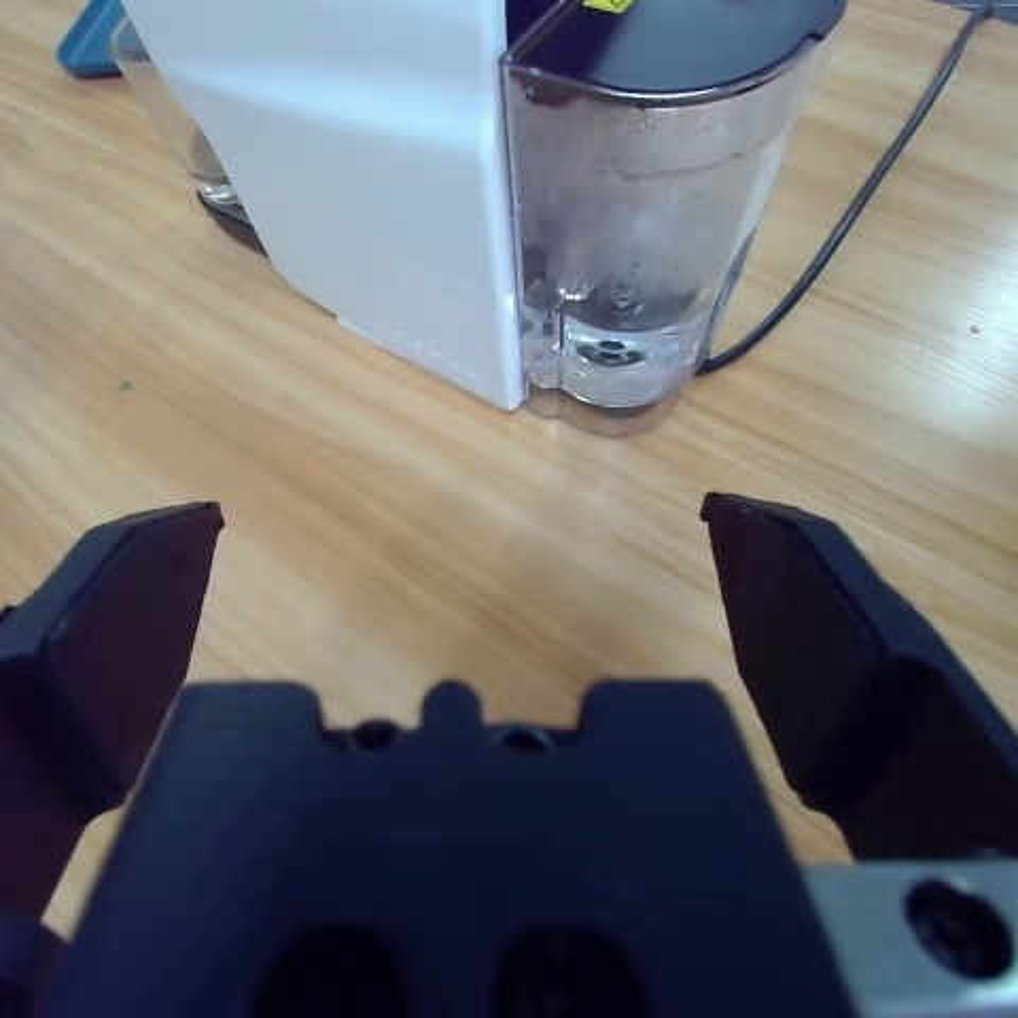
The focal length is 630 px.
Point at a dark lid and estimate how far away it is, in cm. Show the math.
Location: (660, 47)
Edges: (514, 47), (798, 47)
Span in pixels = 798 − 514 = 284 px
Physical span ≈ 7.4 cm
Depth = focal length × physical span ÷ span in pixels = 630 × 7.4 ÷ 284 = 16.4 cm
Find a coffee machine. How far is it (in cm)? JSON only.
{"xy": [518, 191], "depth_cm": 20.9}
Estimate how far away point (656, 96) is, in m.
0.159
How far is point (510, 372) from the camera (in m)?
0.294
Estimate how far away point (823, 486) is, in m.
0.285
